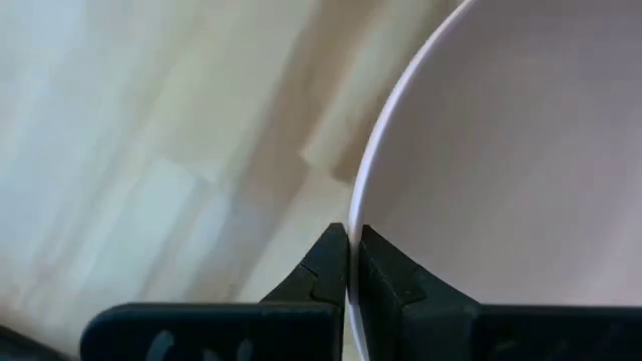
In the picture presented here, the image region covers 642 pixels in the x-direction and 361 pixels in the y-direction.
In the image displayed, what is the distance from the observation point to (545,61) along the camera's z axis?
13.0cm

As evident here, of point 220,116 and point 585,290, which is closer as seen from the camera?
point 585,290

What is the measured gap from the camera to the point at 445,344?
1.76 inches

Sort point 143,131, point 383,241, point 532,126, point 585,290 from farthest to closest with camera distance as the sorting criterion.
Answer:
point 143,131 → point 585,290 → point 532,126 → point 383,241

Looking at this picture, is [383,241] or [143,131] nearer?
[383,241]

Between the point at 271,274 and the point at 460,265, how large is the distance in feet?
0.504

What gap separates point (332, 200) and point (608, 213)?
0.160m

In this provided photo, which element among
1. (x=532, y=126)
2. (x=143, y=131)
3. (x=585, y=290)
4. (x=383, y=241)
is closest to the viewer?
(x=383, y=241)

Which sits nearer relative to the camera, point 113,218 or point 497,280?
point 497,280

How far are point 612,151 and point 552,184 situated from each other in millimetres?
36

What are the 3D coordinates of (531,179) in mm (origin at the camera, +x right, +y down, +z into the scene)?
(94, -2, 146)

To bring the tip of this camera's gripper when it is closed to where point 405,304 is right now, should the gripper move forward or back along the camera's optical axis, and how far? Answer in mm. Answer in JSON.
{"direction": "back", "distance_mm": 50}

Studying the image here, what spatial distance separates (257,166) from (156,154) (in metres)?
0.073

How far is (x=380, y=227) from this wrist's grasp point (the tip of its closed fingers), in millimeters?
11

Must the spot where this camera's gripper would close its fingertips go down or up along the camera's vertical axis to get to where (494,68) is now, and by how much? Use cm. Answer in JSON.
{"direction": "up", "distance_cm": 6.2}

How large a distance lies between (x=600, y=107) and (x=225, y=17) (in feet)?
0.738

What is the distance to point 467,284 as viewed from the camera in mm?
140

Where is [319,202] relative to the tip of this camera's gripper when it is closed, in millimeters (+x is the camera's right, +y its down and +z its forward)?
(-13, -5, 135)

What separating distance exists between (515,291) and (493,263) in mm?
21

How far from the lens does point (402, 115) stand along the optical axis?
0.107m

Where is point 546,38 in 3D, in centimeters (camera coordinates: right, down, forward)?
(8.8, -5.7, 12.6)

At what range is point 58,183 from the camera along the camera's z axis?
0.233m

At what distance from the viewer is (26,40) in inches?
8.65

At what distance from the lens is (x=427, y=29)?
0.234 metres

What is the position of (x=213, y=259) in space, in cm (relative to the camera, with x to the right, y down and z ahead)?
(-8.3, 5.8, 24.6)

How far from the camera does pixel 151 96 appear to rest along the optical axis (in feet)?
0.751

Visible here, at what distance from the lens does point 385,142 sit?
0.103m
